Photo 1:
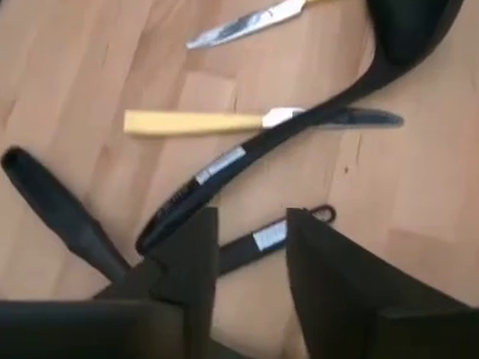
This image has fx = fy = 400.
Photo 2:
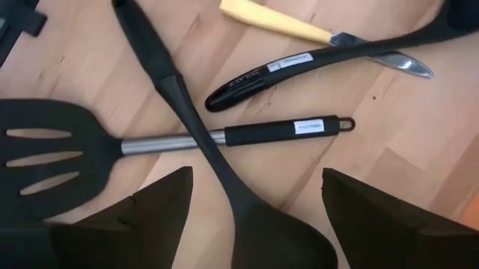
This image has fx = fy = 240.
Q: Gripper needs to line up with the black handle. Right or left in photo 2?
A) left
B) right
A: B) right
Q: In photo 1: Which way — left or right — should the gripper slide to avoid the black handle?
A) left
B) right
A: B) right
